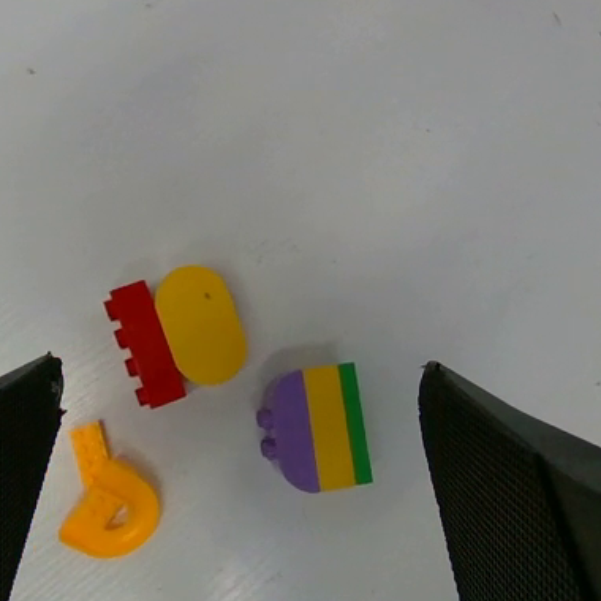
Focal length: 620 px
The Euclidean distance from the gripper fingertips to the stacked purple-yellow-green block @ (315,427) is 7.2 in.
